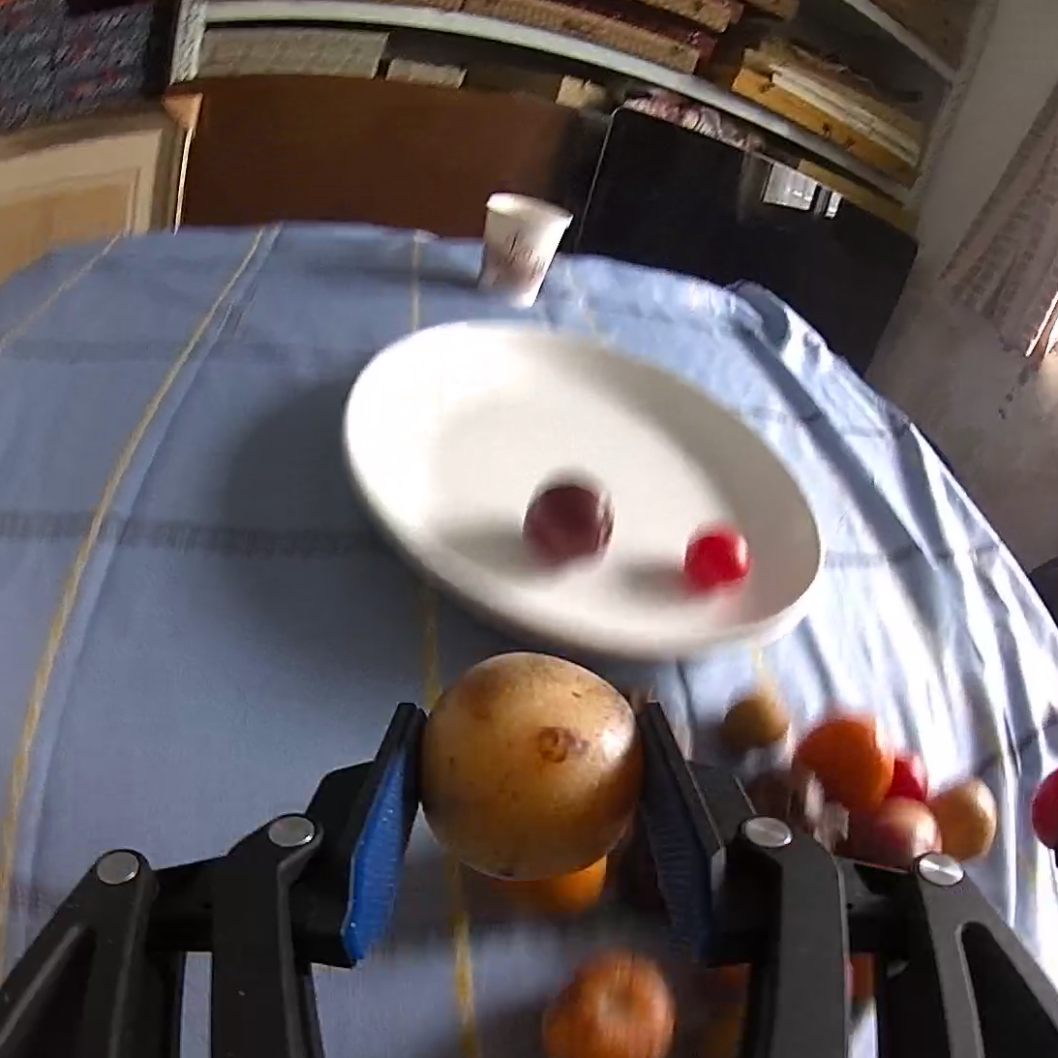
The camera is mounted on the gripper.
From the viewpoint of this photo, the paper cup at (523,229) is 16.9 inches away.
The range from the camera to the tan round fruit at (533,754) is 3.9 inches.
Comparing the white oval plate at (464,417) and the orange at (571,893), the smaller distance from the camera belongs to the orange.
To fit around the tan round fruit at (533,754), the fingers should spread 1.6 inches.
